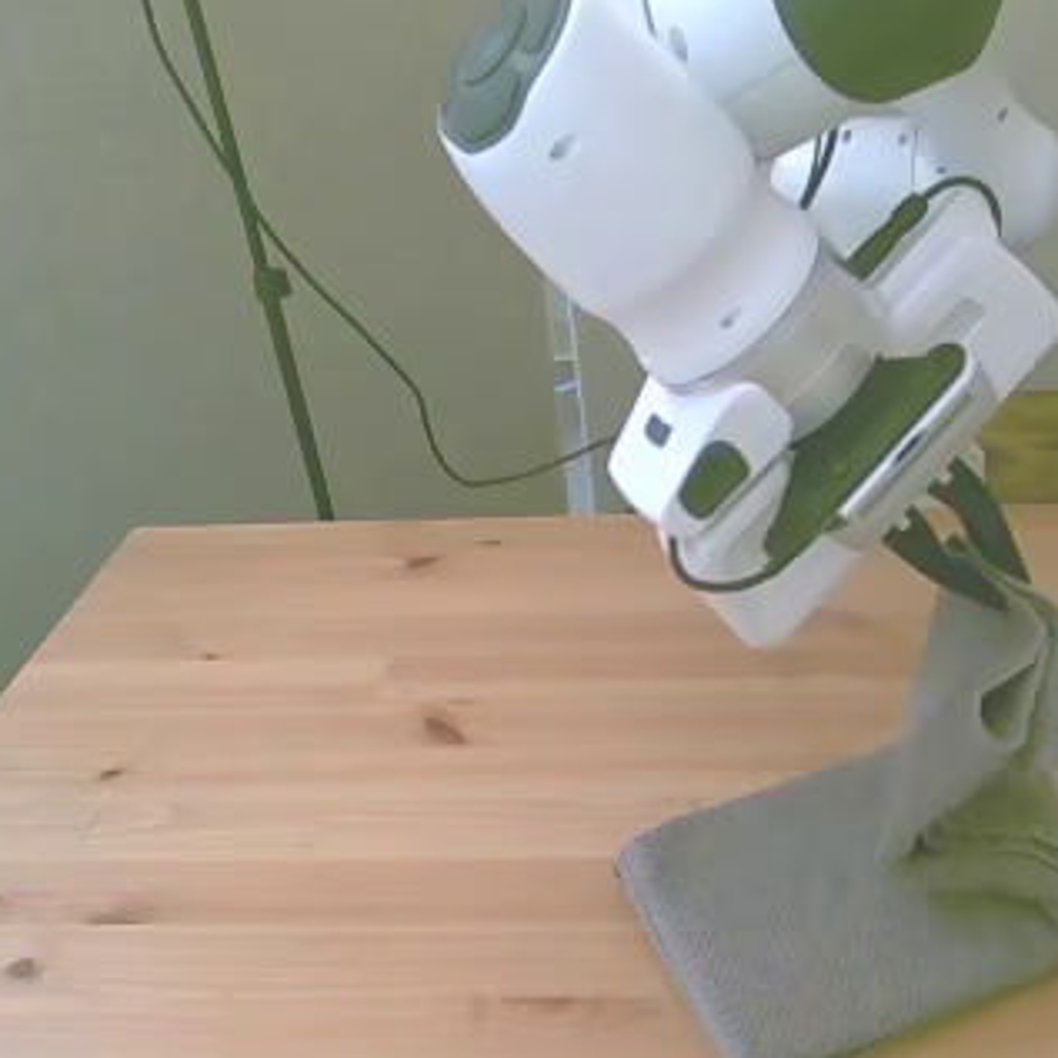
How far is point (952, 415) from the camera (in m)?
0.567
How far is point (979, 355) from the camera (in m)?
0.560
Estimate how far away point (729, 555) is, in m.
0.550
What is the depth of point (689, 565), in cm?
53.9
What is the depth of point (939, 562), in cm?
60.9
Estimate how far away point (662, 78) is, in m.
0.444
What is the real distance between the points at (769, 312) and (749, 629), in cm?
14.7
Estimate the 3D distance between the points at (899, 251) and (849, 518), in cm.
11.3
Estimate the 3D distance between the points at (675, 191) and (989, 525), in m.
0.240
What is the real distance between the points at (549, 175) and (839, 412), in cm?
15.4
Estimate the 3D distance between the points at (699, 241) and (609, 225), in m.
0.033
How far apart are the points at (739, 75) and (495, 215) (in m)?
0.104
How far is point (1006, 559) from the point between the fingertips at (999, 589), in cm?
2.6
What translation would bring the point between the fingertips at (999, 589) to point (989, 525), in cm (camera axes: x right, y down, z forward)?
-1.2, -2.9, -3.5
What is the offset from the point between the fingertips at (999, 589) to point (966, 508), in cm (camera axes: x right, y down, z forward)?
-2.5, -3.6, -4.5
